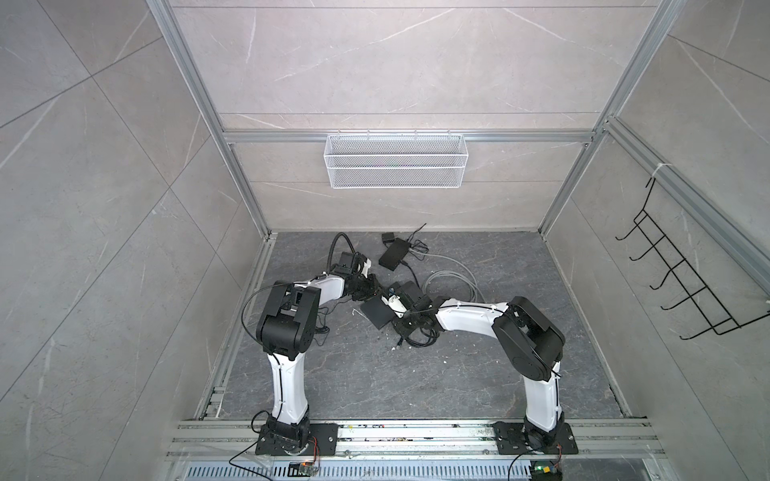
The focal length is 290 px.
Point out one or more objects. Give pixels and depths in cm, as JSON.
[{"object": "black power adapter with cable", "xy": [388, 237], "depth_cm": 120.0}, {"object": "long black ethernet cable", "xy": [402, 261], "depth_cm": 112.4}, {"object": "white wire mesh basket", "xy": [348, 166], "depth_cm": 95.9}, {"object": "black wire hook rack", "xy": [721, 321], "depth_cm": 59.2}, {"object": "aluminium mounting rail", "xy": [191, 439], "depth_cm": 75.7}]
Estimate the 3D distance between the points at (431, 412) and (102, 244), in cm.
83.9
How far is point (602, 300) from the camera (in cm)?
96.4
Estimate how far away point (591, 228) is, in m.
1.010
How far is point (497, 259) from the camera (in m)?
1.143
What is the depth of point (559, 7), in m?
0.710
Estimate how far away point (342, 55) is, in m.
0.777
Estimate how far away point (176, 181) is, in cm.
76.0
